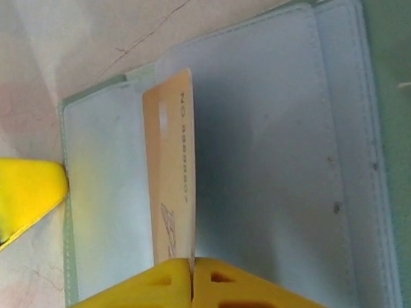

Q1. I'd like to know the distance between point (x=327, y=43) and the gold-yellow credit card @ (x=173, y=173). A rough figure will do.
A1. roughly 49 mm

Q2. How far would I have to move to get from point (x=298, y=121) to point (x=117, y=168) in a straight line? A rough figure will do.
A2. roughly 84 mm

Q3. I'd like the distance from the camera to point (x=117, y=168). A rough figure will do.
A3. roughly 152 mm

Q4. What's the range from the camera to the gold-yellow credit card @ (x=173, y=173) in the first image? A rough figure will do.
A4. roughly 105 mm

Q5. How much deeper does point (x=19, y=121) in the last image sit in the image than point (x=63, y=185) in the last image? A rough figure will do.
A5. roughly 60 mm

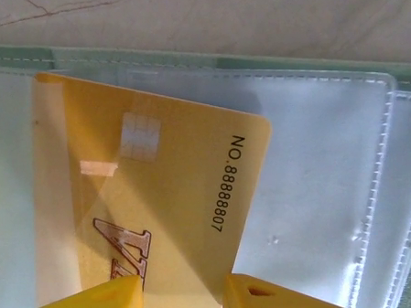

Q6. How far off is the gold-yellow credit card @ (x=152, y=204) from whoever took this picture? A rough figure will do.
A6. roughly 88 mm

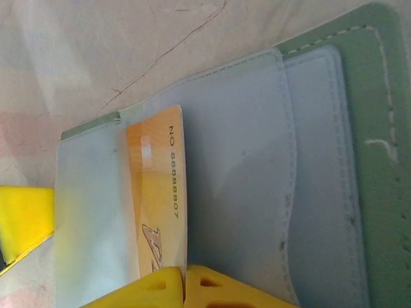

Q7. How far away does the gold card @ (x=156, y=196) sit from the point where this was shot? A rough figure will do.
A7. roughly 106 mm

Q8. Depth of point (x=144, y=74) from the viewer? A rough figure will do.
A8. roughly 125 mm

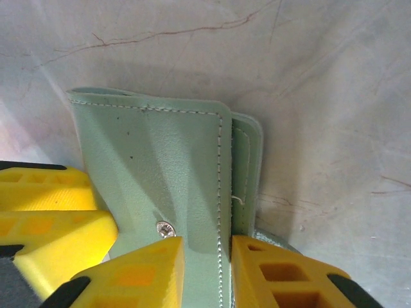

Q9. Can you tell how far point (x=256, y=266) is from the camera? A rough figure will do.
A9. roughly 68 mm

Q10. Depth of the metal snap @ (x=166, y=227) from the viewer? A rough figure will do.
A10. roughly 100 mm

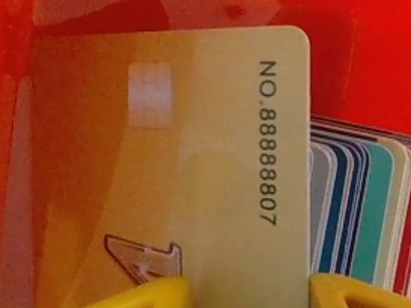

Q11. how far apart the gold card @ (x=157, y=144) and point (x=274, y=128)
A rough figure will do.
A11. roughly 19 mm

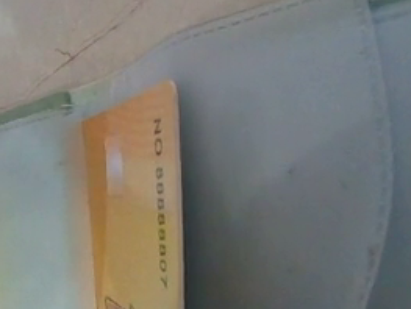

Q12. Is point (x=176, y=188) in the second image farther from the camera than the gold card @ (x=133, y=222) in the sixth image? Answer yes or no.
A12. no

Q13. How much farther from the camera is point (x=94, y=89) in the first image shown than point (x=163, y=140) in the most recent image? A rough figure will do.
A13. 69 mm

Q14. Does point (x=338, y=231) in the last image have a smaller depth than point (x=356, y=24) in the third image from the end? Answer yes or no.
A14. no

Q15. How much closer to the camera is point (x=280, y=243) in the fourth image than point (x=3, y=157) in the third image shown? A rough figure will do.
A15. 186 mm

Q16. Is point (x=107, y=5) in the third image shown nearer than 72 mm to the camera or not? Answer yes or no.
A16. no

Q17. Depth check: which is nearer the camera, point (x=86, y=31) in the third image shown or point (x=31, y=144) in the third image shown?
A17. point (x=86, y=31) in the third image shown

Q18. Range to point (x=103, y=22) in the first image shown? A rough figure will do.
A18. roughly 159 mm

